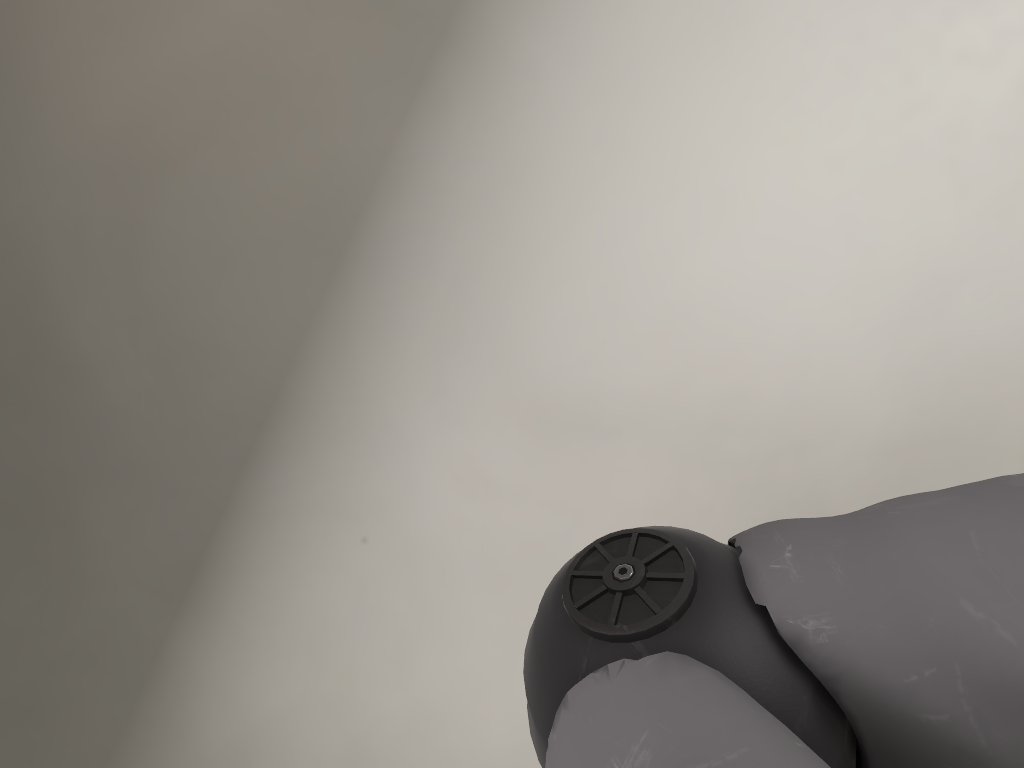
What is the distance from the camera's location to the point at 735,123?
15.25 inches

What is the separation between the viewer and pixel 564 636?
0.134 m

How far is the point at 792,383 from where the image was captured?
38.4cm

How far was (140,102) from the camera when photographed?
1.462ft

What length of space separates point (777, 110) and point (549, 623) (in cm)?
44.6

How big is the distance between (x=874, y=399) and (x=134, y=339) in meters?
0.684

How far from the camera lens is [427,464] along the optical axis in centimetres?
41.8

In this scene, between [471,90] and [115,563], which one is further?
[115,563]

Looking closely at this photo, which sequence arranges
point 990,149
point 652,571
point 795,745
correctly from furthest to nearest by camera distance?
1. point 990,149
2. point 652,571
3. point 795,745

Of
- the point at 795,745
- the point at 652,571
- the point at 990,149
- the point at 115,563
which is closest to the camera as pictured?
the point at 795,745

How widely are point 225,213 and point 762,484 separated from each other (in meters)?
0.555

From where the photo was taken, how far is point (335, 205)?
42.5 cm

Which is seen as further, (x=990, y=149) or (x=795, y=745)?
(x=990, y=149)

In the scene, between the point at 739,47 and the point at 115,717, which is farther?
the point at 115,717

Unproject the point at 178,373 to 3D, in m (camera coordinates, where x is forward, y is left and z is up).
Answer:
(0.444, 0.328, 0.010)

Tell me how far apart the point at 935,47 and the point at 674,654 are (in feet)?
1.733

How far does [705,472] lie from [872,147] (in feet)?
1.000

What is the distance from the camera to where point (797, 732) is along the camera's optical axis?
4.27 inches

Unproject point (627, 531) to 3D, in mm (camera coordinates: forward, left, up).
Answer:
(155, -40, -51)

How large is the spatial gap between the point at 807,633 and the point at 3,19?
0.814 m

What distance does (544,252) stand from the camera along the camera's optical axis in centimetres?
40.5

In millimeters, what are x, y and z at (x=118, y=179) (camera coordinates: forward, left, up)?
(449, 391, 203)

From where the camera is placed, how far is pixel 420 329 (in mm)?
418
